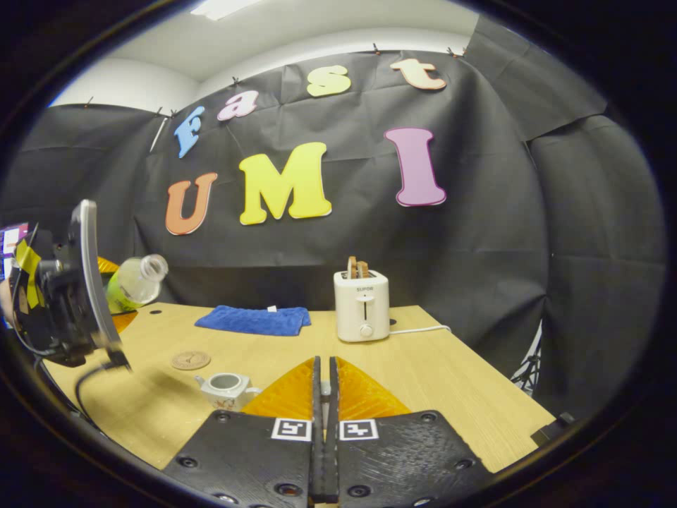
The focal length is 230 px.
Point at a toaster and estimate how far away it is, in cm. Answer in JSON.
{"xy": [362, 293], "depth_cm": 49.1}
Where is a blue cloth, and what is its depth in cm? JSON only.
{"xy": [284, 322], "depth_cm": 67.3}
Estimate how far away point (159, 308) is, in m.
0.855
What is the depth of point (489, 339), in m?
0.606
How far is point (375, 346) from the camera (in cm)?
49.2
